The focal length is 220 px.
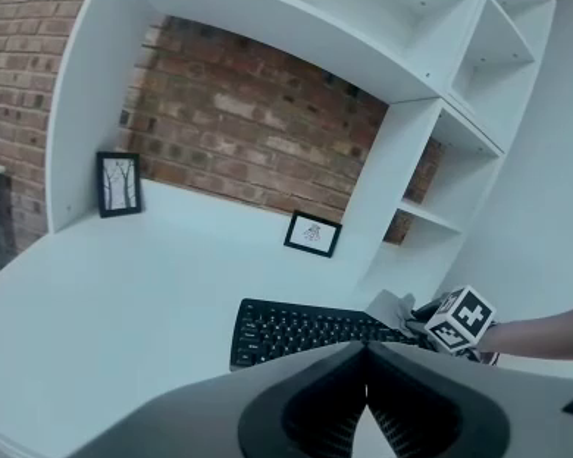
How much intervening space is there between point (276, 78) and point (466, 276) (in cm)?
105.6

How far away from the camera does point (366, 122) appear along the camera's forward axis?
0.654 metres

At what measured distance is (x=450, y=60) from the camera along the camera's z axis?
31.9cm

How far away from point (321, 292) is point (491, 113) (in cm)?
73.8

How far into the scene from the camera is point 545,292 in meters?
0.398

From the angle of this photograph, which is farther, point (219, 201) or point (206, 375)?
point (219, 201)

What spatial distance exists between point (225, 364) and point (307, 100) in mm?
675

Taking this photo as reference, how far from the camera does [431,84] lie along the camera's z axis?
1.109 ft

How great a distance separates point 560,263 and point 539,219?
0.188 m

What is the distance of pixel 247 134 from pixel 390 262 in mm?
653

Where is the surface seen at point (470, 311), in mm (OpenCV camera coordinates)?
(256, 124, 233)

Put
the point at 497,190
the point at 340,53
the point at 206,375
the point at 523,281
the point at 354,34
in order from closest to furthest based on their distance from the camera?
the point at 206,375 < the point at 354,34 < the point at 340,53 < the point at 523,281 < the point at 497,190

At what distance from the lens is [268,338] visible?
32.9cm

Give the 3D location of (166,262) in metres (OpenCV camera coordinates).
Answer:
(-0.247, 0.065, 0.461)

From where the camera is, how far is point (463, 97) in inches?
21.56

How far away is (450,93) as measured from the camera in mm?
342

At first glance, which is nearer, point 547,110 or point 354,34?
point 354,34

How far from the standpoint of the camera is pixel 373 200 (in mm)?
533

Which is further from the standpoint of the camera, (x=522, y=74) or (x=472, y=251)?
(x=472, y=251)

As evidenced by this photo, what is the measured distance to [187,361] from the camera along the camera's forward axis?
280 mm

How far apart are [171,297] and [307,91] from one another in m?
0.623

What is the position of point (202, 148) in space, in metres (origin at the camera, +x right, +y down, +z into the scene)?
(-0.257, -0.232, 0.665)

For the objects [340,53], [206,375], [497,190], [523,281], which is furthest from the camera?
[497,190]
